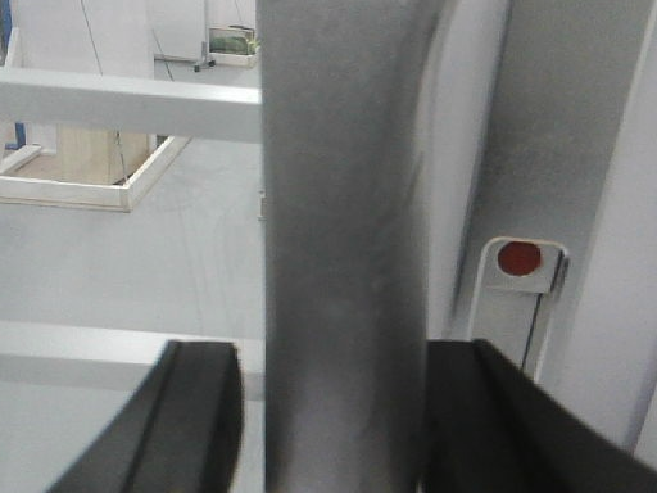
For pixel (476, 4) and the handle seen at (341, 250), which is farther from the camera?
Pixel (476, 4).
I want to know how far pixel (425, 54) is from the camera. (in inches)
3 in.
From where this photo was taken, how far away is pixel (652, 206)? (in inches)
9 in.
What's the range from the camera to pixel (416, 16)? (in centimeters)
7 cm.
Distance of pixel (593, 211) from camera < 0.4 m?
Yes.
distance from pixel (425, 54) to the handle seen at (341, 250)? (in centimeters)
3 cm.
